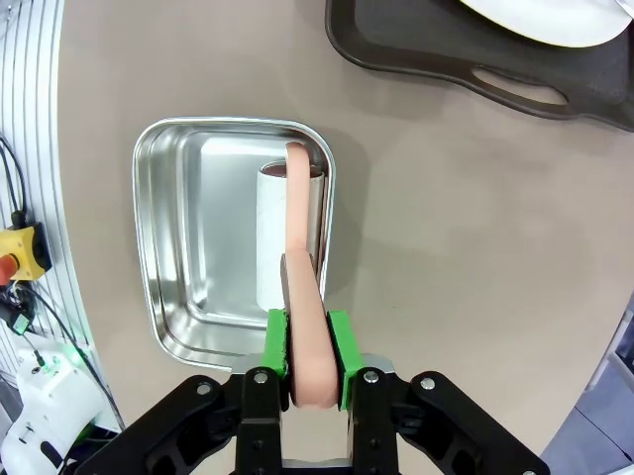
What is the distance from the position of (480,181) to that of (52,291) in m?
0.637

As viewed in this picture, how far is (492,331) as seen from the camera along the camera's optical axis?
0.990ft

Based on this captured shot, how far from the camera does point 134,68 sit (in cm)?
23.0

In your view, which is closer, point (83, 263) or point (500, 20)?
point (500, 20)

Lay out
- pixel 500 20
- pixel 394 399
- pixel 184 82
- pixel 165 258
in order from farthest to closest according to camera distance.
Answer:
pixel 165 258, pixel 184 82, pixel 500 20, pixel 394 399

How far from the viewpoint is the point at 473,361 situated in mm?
315

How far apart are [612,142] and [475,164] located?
0.144 meters

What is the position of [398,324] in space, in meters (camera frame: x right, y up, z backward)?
(0.070, -0.069, -0.302)

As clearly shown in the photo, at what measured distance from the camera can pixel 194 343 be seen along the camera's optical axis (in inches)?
10.79

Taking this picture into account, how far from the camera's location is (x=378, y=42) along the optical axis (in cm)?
21.6

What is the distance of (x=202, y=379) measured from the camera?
0.328ft

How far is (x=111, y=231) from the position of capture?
0.923 ft

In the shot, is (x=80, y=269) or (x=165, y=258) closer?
(x=165, y=258)

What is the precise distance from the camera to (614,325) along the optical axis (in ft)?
0.976

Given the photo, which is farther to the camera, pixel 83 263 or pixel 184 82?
pixel 83 263

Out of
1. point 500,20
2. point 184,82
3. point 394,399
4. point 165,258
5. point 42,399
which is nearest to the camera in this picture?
point 394,399

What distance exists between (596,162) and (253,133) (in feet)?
0.936

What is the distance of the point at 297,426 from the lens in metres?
0.358

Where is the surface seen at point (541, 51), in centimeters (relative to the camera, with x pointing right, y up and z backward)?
(17.0, 14.7, -20.8)

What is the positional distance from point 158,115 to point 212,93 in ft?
0.155

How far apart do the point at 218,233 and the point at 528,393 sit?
1.203 feet

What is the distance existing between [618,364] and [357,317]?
1.818 m

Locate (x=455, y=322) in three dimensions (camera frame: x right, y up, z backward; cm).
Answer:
(12.2, -6.9, -29.9)
